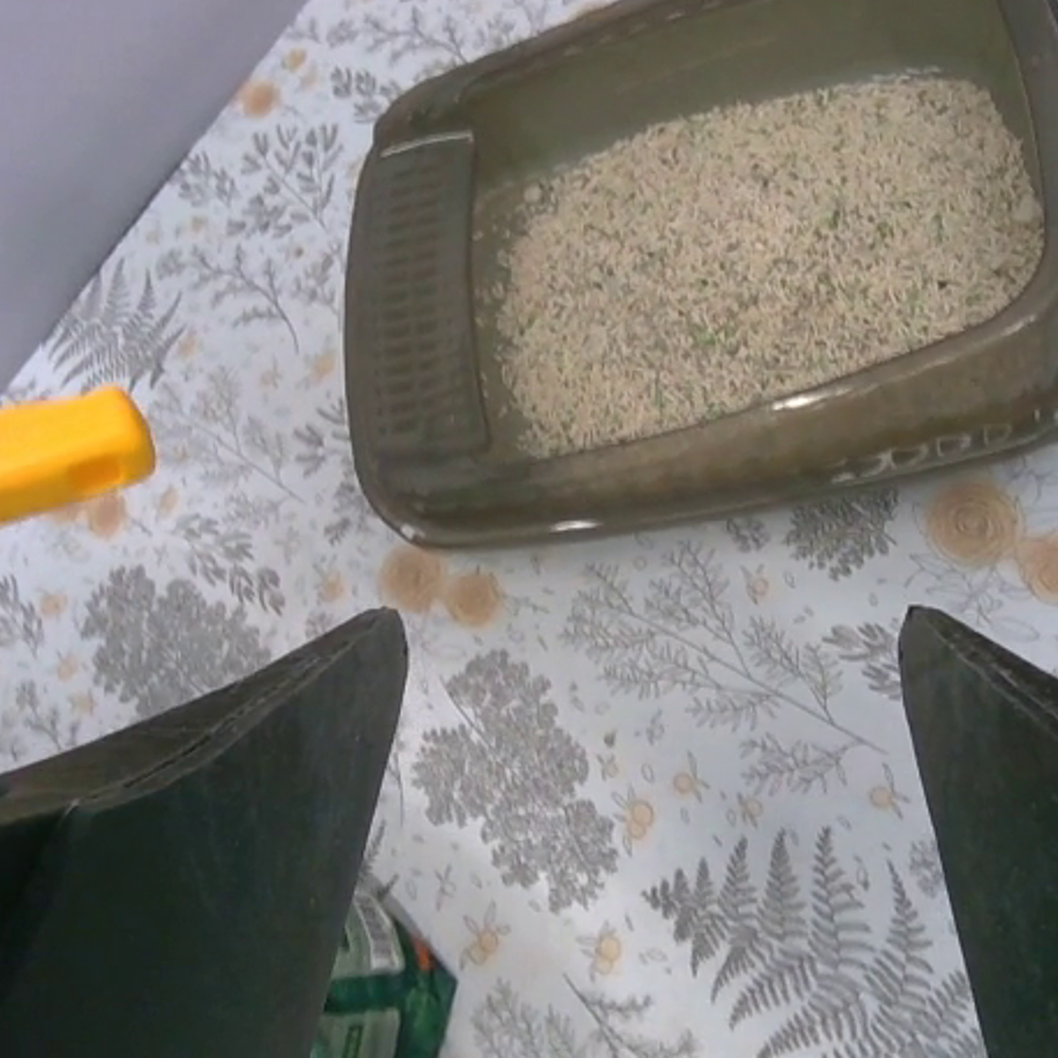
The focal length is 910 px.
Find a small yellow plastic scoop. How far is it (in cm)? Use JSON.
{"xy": [19, 461], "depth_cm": 22.5}
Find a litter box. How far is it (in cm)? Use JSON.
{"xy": [769, 21], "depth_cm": 45.4}
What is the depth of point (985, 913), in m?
0.111
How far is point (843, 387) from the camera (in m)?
0.336
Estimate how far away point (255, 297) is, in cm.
59.2
